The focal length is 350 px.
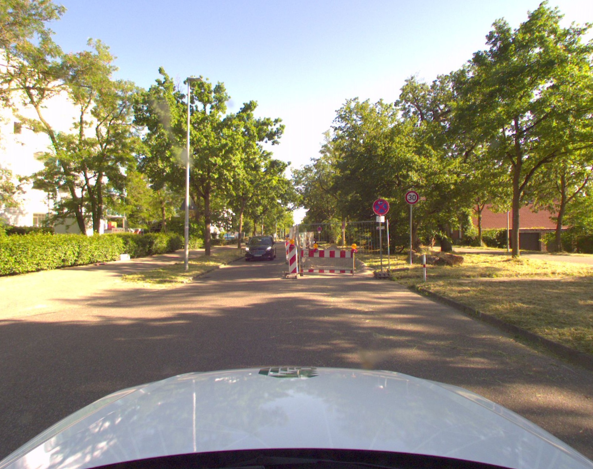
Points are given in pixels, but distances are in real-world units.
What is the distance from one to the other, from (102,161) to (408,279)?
21523 millimetres

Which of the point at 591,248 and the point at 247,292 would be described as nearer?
the point at 247,292

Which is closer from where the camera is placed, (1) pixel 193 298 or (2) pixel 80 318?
(2) pixel 80 318

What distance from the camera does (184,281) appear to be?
41.8 ft

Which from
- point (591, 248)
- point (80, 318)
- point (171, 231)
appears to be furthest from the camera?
point (171, 231)

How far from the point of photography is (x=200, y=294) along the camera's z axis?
9.67m

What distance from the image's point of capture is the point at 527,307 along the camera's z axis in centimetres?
657

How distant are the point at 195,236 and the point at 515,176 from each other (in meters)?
29.5

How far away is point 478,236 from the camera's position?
126 ft

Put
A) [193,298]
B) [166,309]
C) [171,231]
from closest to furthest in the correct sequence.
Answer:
[166,309]
[193,298]
[171,231]

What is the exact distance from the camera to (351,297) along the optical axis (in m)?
8.87

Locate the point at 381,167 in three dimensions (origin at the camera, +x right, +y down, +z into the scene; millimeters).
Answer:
(4754, -3744, 20295)

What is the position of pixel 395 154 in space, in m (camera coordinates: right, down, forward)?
(5.49, -4.42, 20.06)

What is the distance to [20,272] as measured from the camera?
13.4 meters

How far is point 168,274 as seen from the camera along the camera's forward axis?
14.0 metres

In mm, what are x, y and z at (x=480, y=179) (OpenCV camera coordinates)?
(8820, -2608, 17414)

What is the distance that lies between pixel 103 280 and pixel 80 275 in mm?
2065

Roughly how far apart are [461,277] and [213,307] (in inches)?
350

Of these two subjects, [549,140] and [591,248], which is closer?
[549,140]

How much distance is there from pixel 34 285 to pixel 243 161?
608 inches

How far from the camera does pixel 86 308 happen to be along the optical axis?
815 cm

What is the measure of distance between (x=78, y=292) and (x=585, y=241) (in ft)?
108

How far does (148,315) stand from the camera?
721cm
